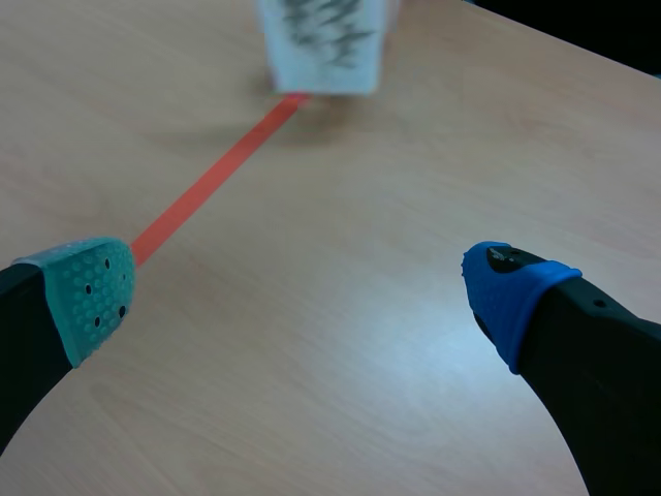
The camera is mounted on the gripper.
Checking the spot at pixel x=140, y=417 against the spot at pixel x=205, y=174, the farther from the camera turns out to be the spot at pixel x=205, y=174.
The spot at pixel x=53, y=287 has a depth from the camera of 0.087m.
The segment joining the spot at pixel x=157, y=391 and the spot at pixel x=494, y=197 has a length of 0.329m.
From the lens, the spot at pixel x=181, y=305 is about 0.303m away.
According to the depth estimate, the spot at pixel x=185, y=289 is 0.309m from the camera.
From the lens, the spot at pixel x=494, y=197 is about 0.386m away.
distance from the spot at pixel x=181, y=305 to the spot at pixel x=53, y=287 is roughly 0.226m
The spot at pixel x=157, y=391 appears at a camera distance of 0.272m.
